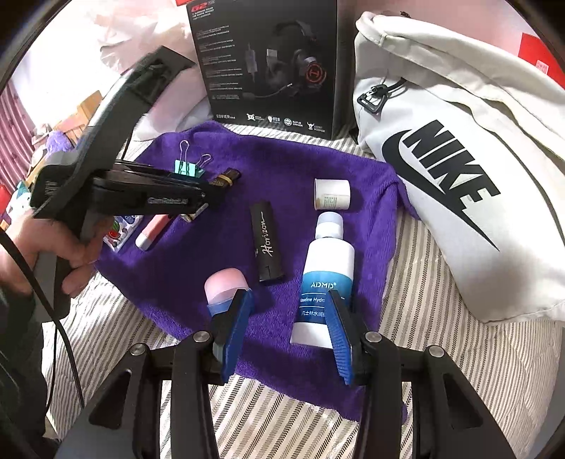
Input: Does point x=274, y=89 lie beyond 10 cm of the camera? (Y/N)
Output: Y
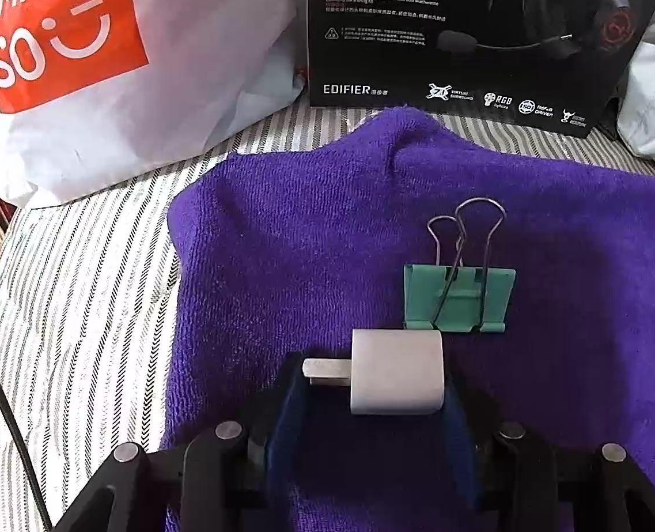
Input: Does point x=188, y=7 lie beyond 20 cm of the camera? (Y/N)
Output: N
